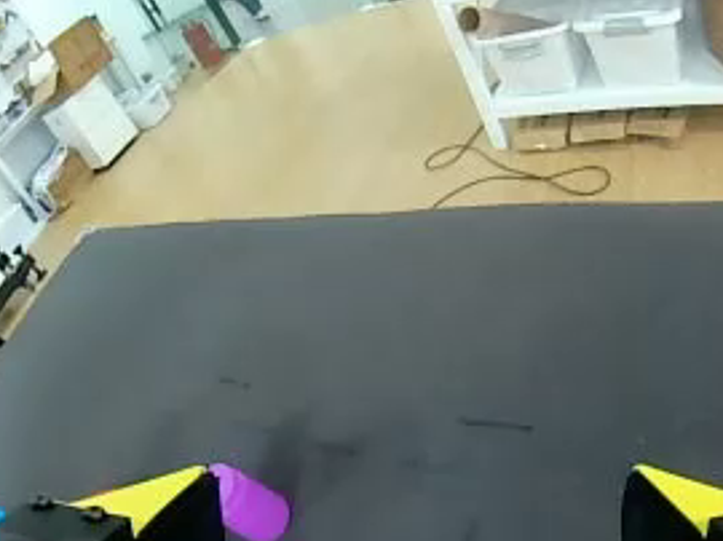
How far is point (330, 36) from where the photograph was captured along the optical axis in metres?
3.375

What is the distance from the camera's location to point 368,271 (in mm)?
448

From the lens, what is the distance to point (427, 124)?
207.0cm

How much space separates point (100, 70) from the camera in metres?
3.612

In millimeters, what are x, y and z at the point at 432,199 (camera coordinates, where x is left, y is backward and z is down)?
(-218, -1741, -221)

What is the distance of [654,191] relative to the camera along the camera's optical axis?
1315 mm

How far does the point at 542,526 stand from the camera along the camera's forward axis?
0.829 feet

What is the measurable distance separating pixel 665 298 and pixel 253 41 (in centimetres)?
437.8

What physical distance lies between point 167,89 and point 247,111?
1618 millimetres

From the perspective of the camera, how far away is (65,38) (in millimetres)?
3339

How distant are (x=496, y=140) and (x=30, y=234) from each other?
11.222 ft

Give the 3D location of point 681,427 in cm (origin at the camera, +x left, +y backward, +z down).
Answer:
(-16.1, -24.9, 8.1)

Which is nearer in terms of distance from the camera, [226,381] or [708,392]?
[708,392]

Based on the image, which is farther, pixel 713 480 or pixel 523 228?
pixel 523 228

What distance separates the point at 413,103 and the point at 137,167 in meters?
2.012

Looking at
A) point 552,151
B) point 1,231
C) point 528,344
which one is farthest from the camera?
point 1,231

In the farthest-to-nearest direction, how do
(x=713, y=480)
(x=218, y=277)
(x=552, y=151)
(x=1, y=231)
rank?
(x=1, y=231) → (x=552, y=151) → (x=218, y=277) → (x=713, y=480)

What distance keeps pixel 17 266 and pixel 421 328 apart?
292.5cm

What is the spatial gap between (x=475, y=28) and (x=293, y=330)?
1281 millimetres

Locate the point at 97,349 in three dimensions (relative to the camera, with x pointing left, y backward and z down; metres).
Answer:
(0.297, -0.581, 0.085)

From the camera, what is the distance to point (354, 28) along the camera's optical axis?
3.295 metres

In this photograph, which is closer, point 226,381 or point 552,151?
point 226,381

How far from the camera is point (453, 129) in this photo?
6.411 ft
